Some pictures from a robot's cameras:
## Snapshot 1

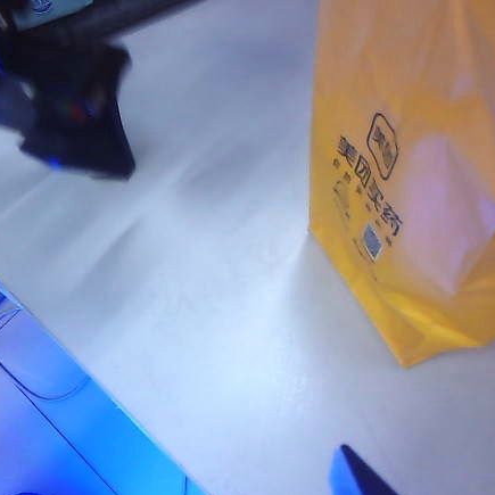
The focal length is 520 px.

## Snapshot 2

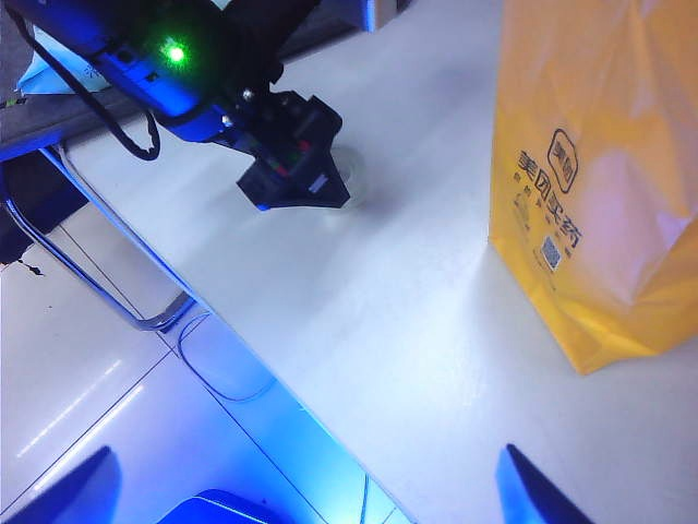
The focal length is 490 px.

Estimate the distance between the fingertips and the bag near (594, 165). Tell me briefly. Looks like 12.7 centimetres.
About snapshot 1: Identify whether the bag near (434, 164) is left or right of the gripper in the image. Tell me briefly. Right!
